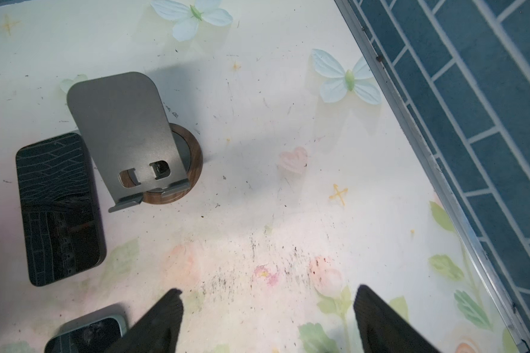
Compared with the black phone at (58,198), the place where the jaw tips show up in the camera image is lower.
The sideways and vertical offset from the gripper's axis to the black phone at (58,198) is 22.7 centimetres left and 2.7 centimetres down.
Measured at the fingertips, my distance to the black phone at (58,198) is 26.4 centimetres.
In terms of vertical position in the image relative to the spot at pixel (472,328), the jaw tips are further up.
